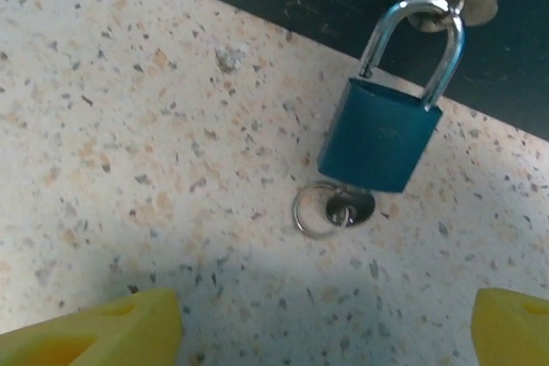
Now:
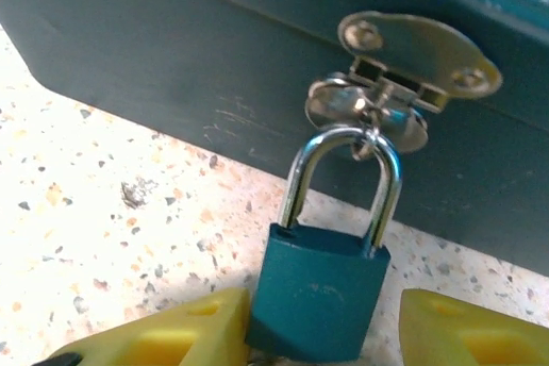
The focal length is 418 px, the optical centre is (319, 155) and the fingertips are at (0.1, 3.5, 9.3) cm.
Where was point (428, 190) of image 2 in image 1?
[476, 63]
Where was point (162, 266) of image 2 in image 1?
[256, 122]
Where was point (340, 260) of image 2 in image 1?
[404, 110]
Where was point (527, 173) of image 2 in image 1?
out of view
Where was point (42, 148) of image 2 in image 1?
[142, 17]
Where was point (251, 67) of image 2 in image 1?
out of view
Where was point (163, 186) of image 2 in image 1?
[249, 56]
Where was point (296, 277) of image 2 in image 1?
[369, 120]
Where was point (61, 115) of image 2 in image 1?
out of view
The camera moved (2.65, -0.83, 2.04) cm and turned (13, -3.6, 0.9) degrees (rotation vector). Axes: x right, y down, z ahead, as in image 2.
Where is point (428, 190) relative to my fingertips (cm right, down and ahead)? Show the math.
Same point in image 1: (476, 63)
Lens distortion: small
Corrected for the turn = (476, 63) rotated by (-13, 3.6, -0.9) degrees = (502, 156)
Parallax in x = 502 − 428 = 74 px
Pixels from centre = 502 − 319 = 183 px
Depth = (focal length × move right − pixels from centre × move ahead) ÷ parallax = (418 × 2.65 − 183 × 2.04) ÷ 74 = (1107.7 − 373.32) ÷ 74 = 734.38 ÷ 74 = 9.9 cm
Right of the camera = (x − centre x) × depth ÷ focal length = (428 − 319) × 9.9 ÷ 418 = 2.6 cm
Down from the camera = (y − centre y) × depth ÷ focal length = (190 − 155) × 9.9 ÷ 418 = 0.8 cm
Offset = (right, down, depth) − fingertips = (2.6, 0.8, 9.9) − (0.1, 3.5, 9.3) = (2.5, -2.7, 0.6) cm
If I closed now, would that point be between the fingertips? no
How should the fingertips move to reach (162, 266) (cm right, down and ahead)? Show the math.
Same point in image 1: (256, 122)
Lens distortion: small
Corrected for the turn = (256, 122) rotated by (-13, 3.6, -0.9) degrees = (283, 218)
Parallax in x = 283 − 162 = 121 px
Pixels from centre = 283 − 319 = -36 px
Depth = (focal length × move right − pixels from centre × move ahead) ÷ parallax = (418 × 2.65 − (-36) × 2.04) ÷ 121 = (1107.7 − (-73.44)) ÷ 121 = 1181.14 ÷ 121 = 9.8 cm
Right of the camera = (x − centre x) × depth ÷ focal length = (162 − 319) × 9.8 ÷ 418 = -3.7 cm
Down from the camera = (y − centre y) × depth ÷ focal length = (266 − 155) × 9.8 ÷ 418 = 2.6 cm
Offset = (right, down, depth) − fingertips = (-3.7, 2.6, 9.8) − (0.1, 3.5, 9.3) = (-3.8, -0.9, 0.5) cm
If I closed now, would that point be between the fingertips? maybe
